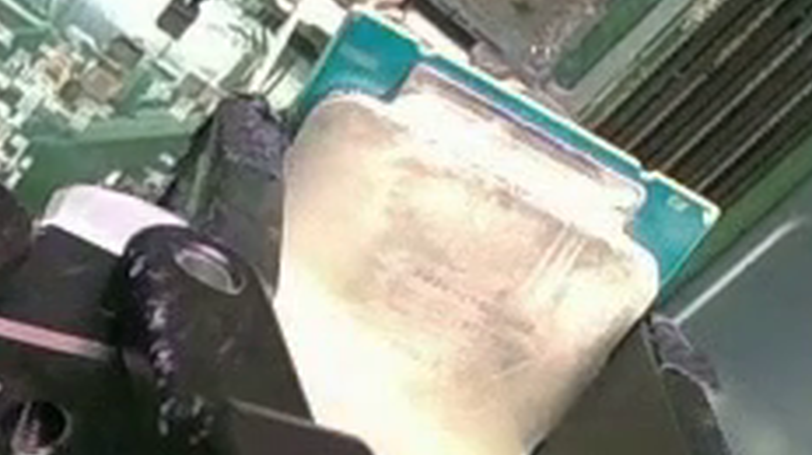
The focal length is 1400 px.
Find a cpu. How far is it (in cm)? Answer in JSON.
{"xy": [442, 285], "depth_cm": 14.9}
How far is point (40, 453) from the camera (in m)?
0.112
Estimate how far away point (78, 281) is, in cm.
11.6
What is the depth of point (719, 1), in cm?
29.8
